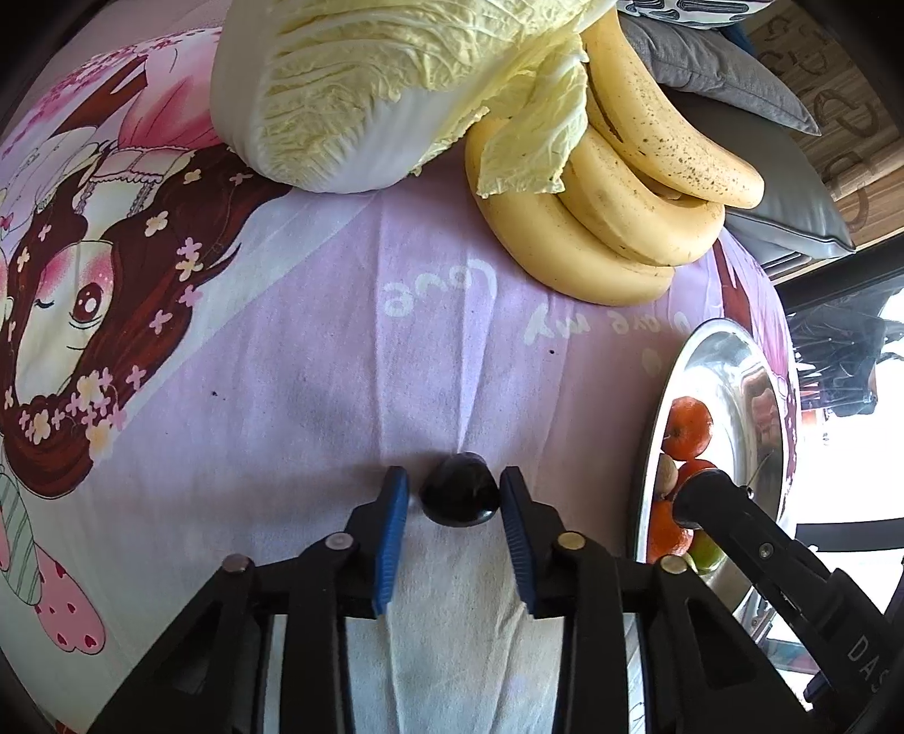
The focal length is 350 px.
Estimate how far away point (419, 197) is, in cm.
17.0
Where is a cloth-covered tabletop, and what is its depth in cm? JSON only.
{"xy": [316, 361], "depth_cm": 14.4}
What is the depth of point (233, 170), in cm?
13.9
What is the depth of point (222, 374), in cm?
13.0
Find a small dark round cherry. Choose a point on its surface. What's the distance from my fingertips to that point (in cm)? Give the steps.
Where the fingertips would meet: at (451, 476), depth ~ 13.1 cm
Small dark round cherry: at (461, 490), depth ~ 11.5 cm
Forward = object depth - fingertip depth = 11.5 - 13.1 = -1.6 cm
Right of the fingertips ~ 0.3 cm
Down from the fingertips ~ 0.1 cm
Total distance = sqrt(forward**2 + right**2 + down**2) = sqrt((-1.6)**2 + 0.3**2 + 0.1**2) = 1.6 cm
